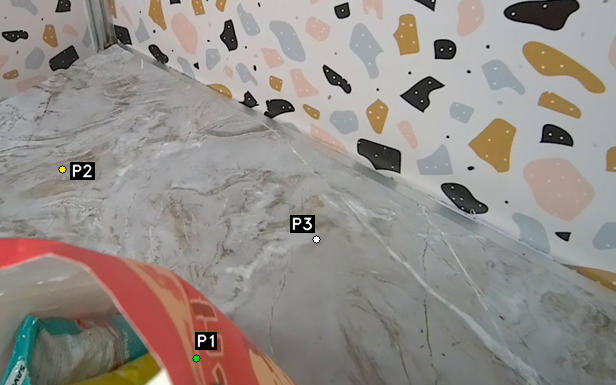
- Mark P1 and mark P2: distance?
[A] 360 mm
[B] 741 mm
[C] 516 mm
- [C]
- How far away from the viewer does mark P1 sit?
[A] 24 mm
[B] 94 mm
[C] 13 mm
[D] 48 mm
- [B]
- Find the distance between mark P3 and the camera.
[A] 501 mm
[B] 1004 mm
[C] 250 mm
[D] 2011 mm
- [A]
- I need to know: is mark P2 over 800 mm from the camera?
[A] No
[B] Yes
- [A]
